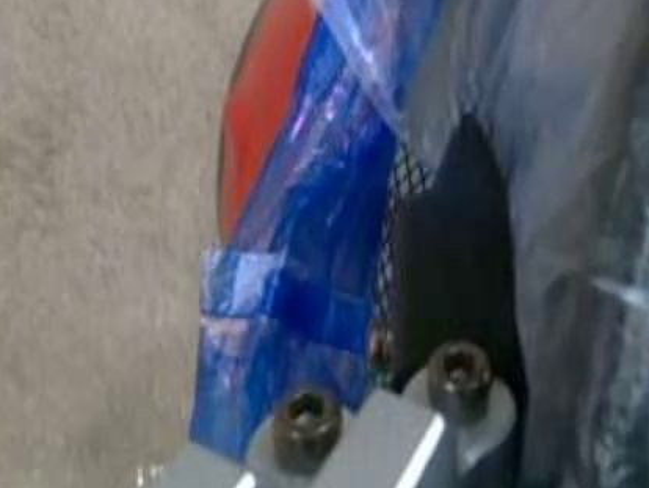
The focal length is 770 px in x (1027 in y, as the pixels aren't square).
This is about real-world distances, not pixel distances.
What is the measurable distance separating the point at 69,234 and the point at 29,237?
0.018 m

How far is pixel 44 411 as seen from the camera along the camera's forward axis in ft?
1.309

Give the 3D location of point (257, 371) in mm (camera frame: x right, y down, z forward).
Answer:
(-12, 18, 153)

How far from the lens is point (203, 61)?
17.18 inches

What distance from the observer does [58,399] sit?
1.318ft

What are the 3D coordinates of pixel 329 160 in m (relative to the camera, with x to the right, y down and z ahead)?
(0.001, -0.013, 0.154)

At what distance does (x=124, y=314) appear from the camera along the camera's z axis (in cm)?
41.6

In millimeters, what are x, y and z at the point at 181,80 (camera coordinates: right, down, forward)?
(-77, -68, 431)

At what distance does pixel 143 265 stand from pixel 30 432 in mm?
79

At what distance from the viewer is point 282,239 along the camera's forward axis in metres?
0.154

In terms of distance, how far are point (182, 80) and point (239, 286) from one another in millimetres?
292

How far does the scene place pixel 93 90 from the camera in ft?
1.347

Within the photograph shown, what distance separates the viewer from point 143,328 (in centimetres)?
42.0

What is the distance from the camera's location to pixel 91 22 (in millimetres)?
410

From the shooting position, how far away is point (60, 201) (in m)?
0.403

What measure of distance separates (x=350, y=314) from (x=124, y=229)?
28.1 centimetres
